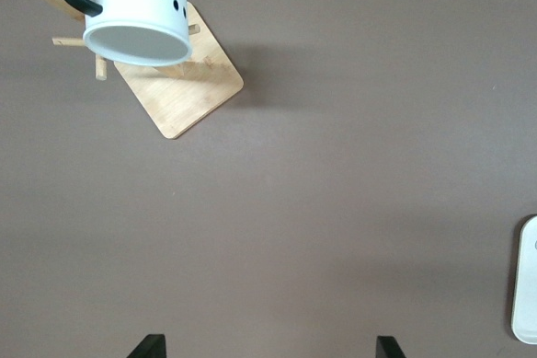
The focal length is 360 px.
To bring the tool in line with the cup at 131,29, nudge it left.
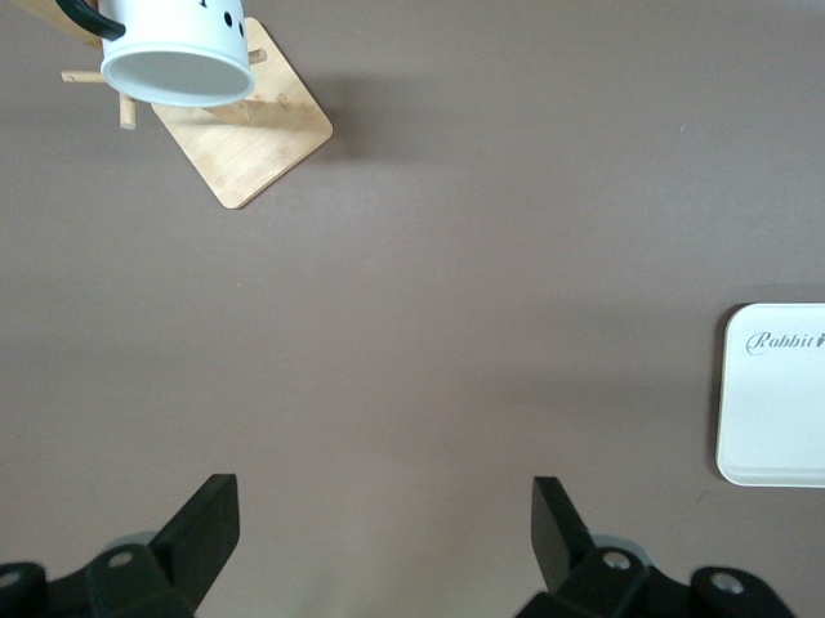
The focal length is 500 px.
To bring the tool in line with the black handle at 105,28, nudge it left.
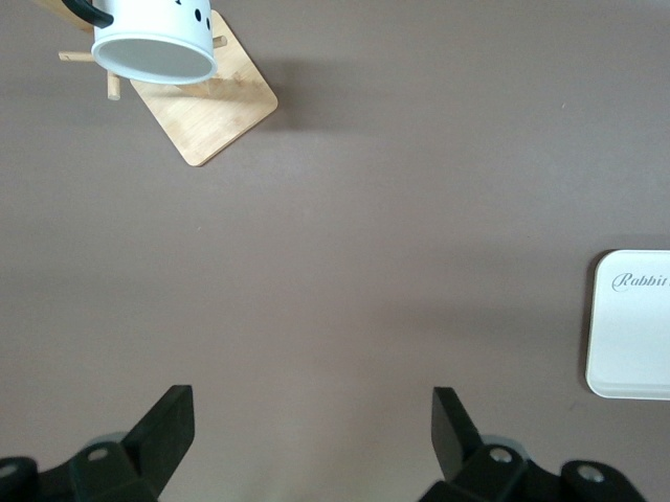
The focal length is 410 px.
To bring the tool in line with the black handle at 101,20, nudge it left.
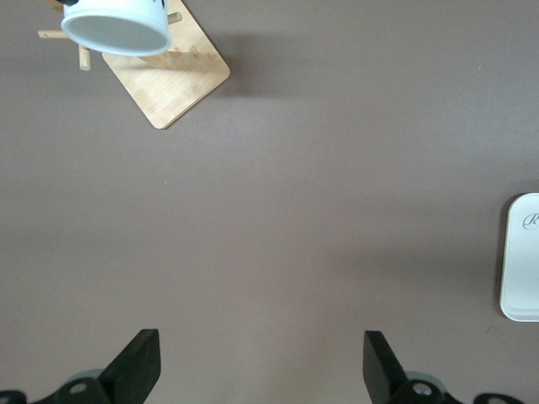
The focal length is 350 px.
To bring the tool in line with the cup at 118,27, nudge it left.
